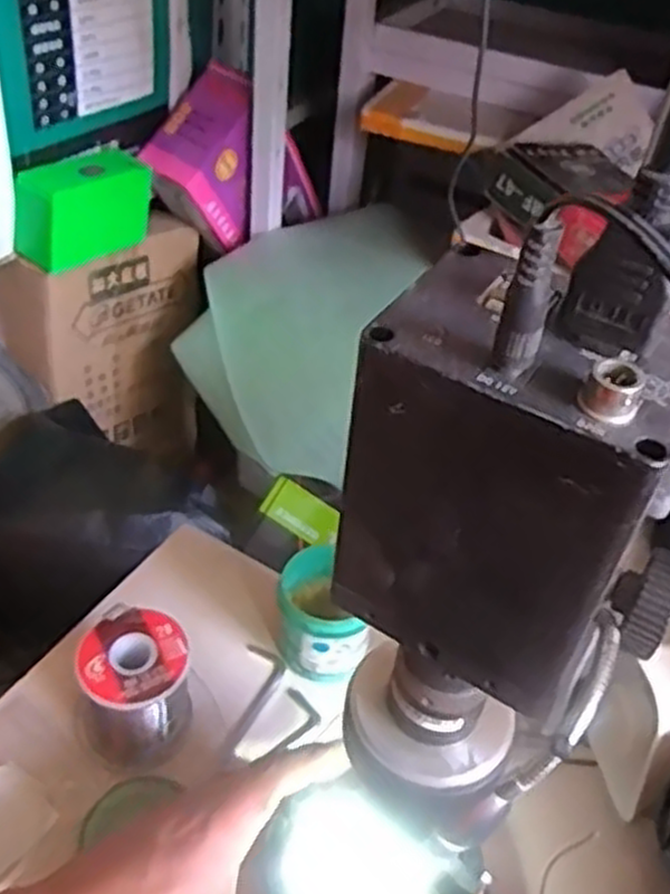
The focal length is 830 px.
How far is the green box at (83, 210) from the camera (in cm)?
97.3
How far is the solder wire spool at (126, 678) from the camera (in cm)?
48.6
